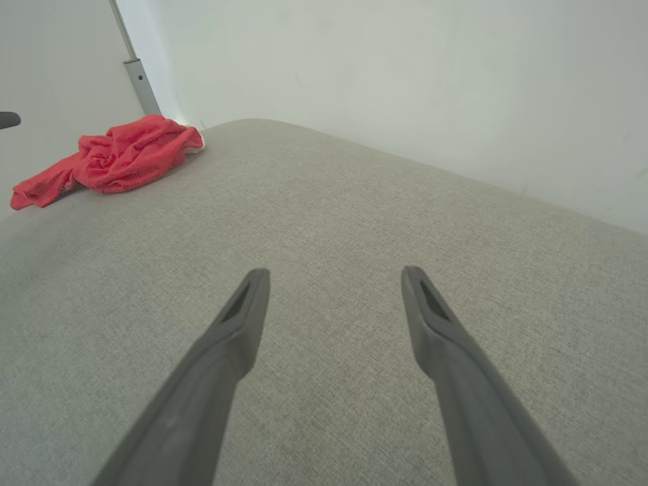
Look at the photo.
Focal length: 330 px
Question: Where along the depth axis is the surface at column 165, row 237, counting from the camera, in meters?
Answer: 0.317

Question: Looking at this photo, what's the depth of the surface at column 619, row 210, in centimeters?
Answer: 40.2

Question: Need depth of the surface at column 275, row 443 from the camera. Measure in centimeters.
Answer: 16.9

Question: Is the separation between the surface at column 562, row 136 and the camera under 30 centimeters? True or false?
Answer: false

